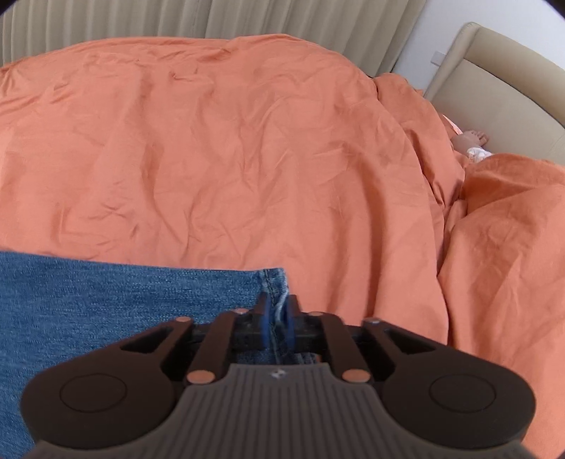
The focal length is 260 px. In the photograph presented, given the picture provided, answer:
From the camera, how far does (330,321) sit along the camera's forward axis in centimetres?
9.0

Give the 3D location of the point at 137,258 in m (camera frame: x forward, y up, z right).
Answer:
(0.159, -0.013, -0.100)

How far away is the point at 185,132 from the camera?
270 mm

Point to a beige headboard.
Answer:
(494,88)

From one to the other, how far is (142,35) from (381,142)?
1341 mm

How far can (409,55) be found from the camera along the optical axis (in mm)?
1206

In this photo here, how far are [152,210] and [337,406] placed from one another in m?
0.192

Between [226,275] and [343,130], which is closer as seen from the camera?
[226,275]

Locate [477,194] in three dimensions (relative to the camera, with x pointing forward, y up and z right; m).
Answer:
(0.281, 0.061, 0.262)

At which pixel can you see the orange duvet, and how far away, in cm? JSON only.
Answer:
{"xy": [230, 159], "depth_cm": 27.2}

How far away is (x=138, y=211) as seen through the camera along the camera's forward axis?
0.594ft

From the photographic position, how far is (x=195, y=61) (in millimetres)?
465

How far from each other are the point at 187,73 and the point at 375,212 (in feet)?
1.430

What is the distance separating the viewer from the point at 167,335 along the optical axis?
77 millimetres

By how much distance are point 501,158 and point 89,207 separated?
458mm

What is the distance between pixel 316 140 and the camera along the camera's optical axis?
0.343 meters

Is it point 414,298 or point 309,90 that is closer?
point 414,298

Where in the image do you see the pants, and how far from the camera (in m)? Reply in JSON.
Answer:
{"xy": [124, 300], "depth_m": 0.130}

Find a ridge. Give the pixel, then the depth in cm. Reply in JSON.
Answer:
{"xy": [501, 230], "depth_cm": 17.9}

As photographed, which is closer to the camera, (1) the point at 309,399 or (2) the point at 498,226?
(1) the point at 309,399

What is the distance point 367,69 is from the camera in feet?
4.492
